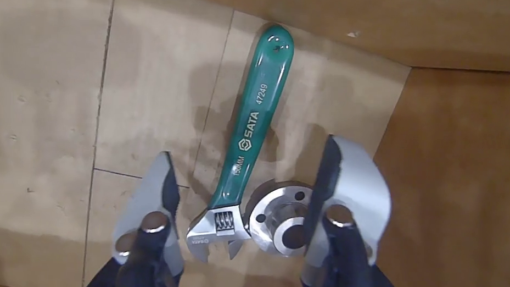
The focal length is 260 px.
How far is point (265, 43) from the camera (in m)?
0.138
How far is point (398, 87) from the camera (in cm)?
15.8
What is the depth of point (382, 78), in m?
0.155
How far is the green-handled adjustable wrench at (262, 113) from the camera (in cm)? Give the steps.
True size ≈ 13.4 cm
Endpoints: (216, 241), (291, 38)
Apparent size = √((291 - 216)² + (241 - 38)²) = 216 px
Distance from the camera = focal length × true size / apparent size = 260 × 13.4 / 216 = 16.1 cm
